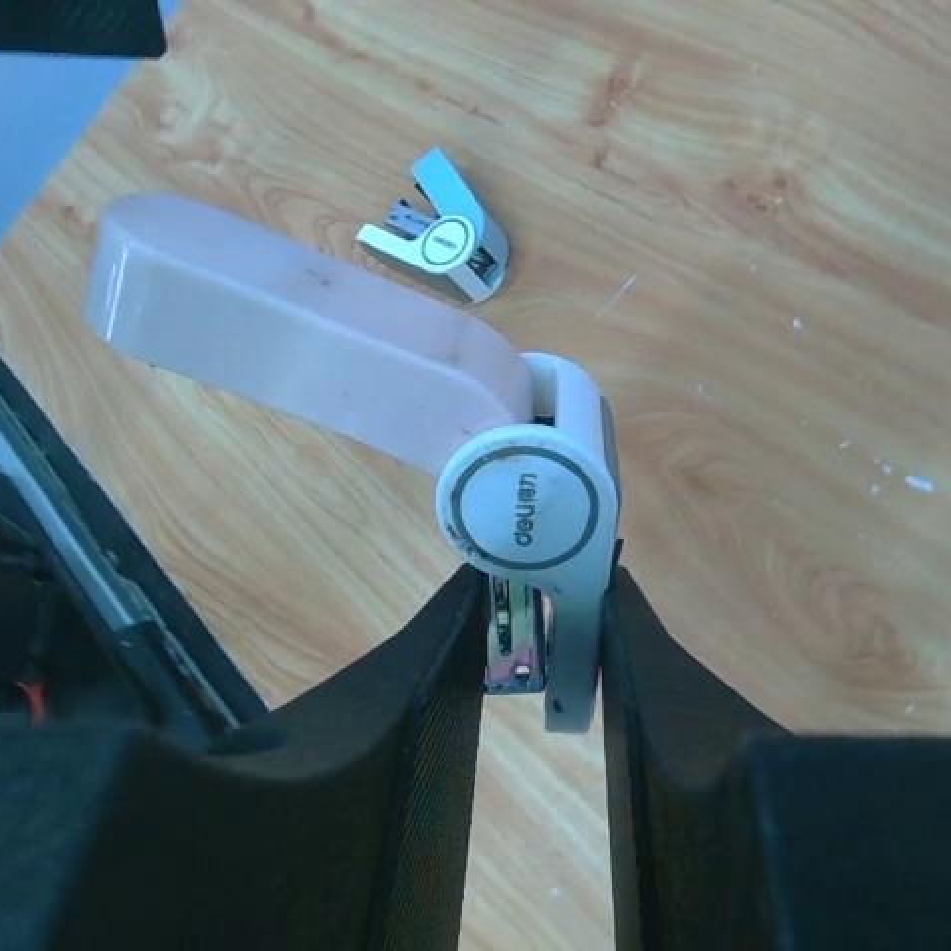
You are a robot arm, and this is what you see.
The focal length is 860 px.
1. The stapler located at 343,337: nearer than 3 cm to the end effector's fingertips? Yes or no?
no
